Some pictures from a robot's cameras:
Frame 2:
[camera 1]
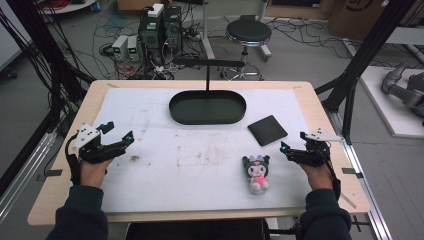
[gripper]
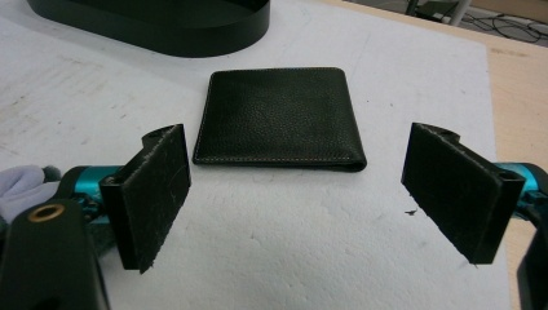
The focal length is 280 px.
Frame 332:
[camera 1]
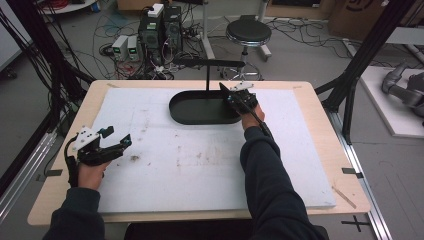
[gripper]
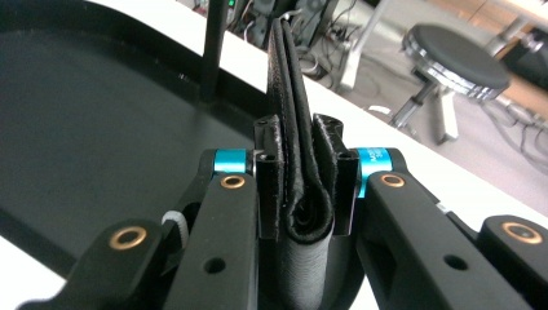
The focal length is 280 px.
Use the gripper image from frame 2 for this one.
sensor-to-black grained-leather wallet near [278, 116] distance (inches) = 8
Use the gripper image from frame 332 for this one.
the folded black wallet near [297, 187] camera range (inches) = 3
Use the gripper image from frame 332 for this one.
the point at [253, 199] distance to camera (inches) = 3
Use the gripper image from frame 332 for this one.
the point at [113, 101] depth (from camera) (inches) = 8
